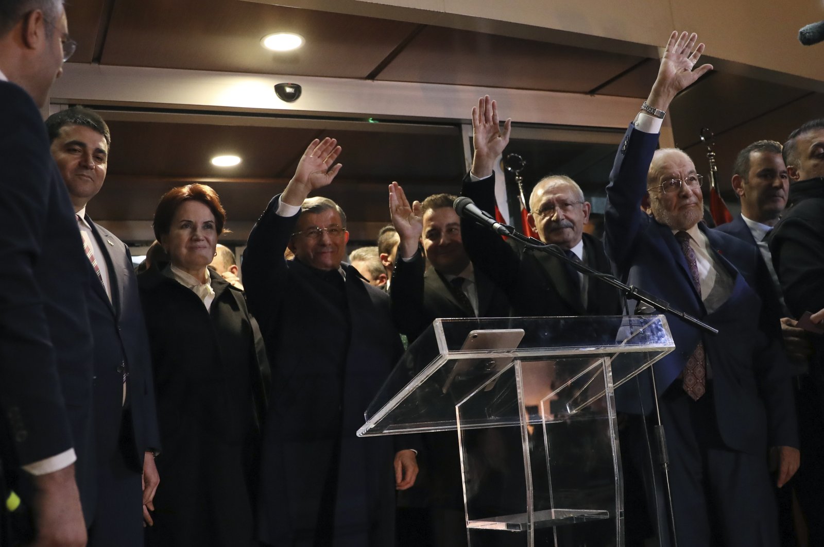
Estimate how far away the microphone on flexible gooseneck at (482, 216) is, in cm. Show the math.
Endpoints: (453, 202), (513, 231)
True size ~ 17.5 cm
Apparent size = sqrt((513 - 453)**2 + (231 - 202)**2) = 67 px
Focal length ~ 830 px
Distance = focal length * true size / apparent size = 830 * 17.5 / 67 = 216.8 cm
